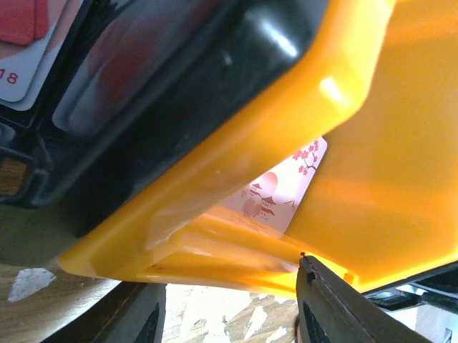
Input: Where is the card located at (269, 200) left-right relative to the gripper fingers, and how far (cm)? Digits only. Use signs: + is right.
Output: 1.9
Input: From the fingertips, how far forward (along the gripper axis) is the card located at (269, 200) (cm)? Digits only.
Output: 4.3
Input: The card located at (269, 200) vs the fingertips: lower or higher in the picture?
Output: higher
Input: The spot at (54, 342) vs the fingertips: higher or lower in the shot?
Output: lower
